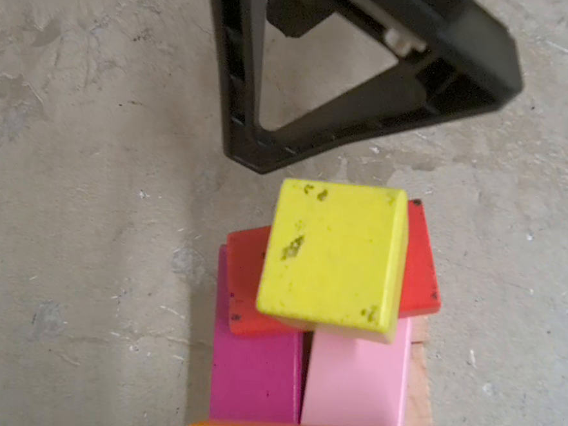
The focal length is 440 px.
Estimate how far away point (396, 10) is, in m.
0.07
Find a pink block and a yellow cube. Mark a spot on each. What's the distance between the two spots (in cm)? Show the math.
Pink block: pixel (358, 370), depth ≈ 12.6 cm
Yellow cube: pixel (337, 247), depth ≈ 9.4 cm
Gap in the image plane ≈ 3.5 cm
Depth gap = 12.6 − 9.4 = 3.2 cm
Distance = √(gap in the image plane² + depth gap²) = √(3.5² + 3.2²) = 4.7 cm
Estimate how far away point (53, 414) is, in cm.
17.9
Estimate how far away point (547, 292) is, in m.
0.15
